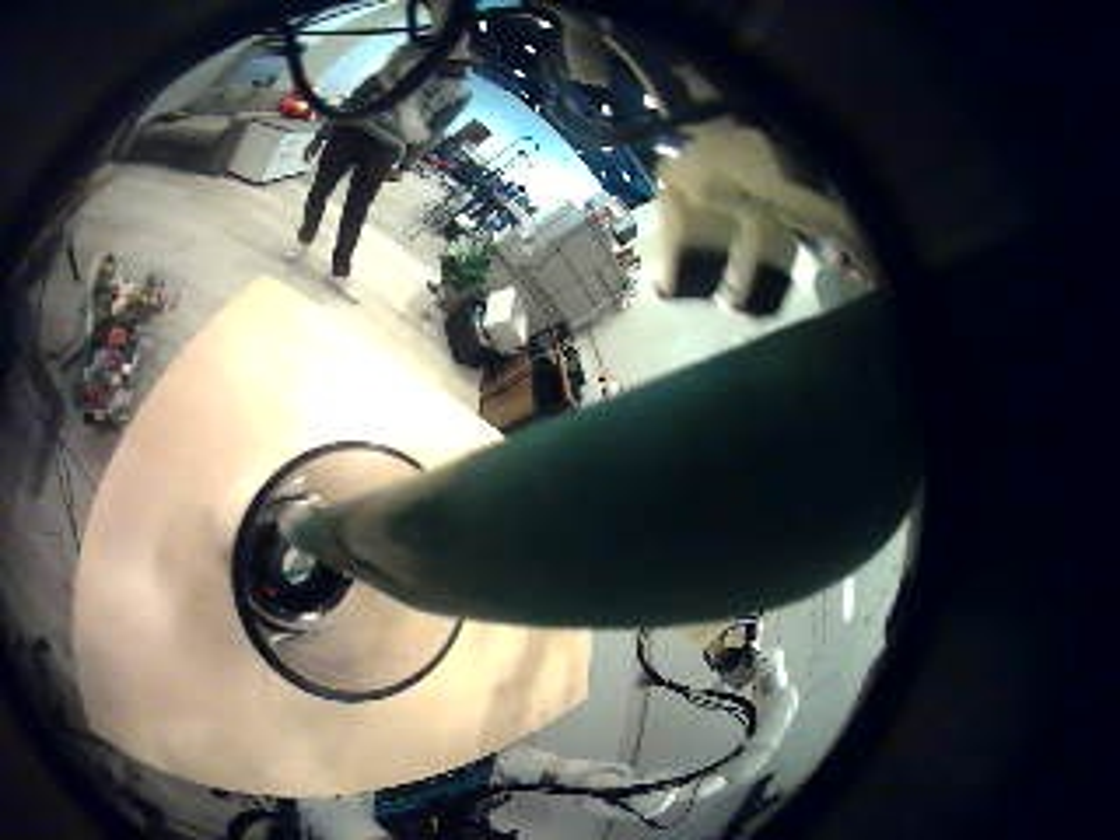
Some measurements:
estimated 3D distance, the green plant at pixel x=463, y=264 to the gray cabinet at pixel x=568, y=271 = 86 centimeters
